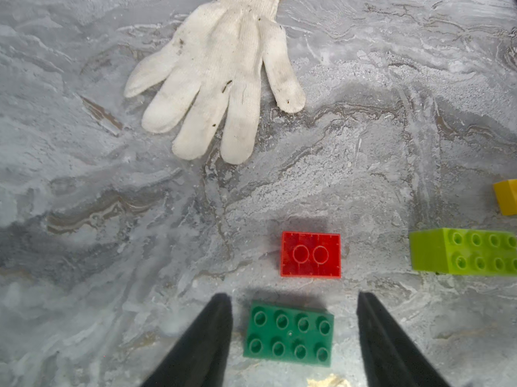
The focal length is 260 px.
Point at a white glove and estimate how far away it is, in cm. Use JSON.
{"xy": [231, 36], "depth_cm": 26.7}
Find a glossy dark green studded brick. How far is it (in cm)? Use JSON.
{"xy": [290, 335], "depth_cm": 18.7}
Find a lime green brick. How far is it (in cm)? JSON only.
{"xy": [450, 251], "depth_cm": 20.0}
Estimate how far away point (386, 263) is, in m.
0.232
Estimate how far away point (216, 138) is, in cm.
24.1
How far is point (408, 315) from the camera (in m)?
0.222
